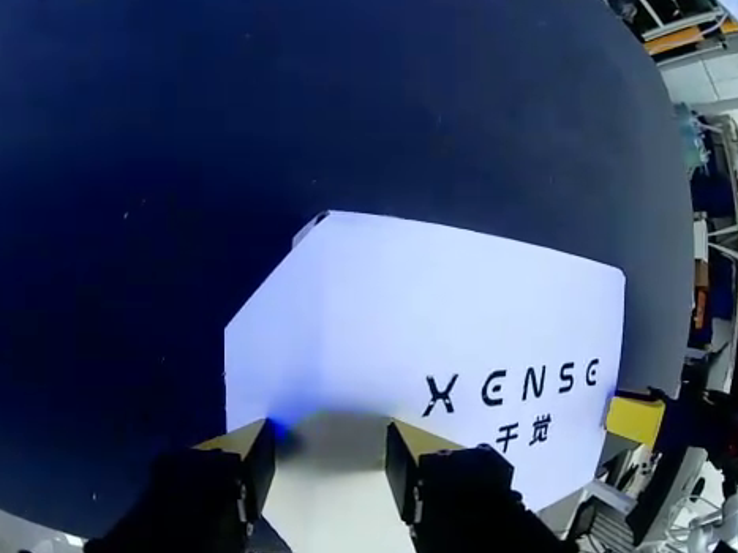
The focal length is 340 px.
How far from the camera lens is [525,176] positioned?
0.186m

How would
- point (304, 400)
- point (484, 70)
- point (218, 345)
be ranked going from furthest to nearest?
point (484, 70), point (218, 345), point (304, 400)

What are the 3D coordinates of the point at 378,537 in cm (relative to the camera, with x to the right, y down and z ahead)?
(0.7, 10.0, 9.9)

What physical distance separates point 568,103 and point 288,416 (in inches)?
11.43

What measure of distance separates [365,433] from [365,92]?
15.0cm

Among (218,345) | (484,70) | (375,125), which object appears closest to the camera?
(218,345)

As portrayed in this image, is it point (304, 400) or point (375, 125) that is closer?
point (304, 400)

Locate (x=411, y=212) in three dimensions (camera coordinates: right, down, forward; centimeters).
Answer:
(2.1, -3.0, 15.6)

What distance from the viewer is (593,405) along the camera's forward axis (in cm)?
16.5

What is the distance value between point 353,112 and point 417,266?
0.086 m

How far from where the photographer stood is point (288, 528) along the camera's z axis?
93 millimetres

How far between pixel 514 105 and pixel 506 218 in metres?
0.082

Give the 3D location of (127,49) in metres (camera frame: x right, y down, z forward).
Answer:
(-0.113, -0.117, 0.103)

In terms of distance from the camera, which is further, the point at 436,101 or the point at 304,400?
the point at 436,101

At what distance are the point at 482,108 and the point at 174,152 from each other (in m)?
0.167

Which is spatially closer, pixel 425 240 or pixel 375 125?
pixel 425 240

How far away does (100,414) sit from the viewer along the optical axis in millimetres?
104

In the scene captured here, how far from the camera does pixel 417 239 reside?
108 mm

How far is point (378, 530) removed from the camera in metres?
0.100

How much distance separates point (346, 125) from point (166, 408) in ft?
0.495

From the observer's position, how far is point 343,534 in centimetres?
9.5

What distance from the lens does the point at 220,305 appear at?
12.6 cm

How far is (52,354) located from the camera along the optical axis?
3.75 inches
